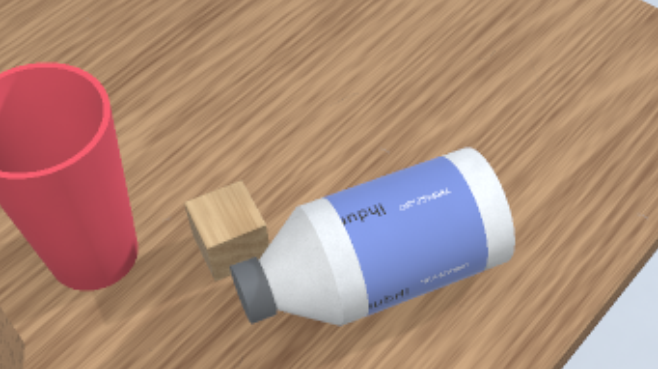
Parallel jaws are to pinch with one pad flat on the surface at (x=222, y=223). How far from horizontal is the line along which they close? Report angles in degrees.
~90°.
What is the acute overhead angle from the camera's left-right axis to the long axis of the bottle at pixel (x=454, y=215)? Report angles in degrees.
~22°.
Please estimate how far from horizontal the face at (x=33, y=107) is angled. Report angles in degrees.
~85°.
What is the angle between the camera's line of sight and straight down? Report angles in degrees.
~38°.
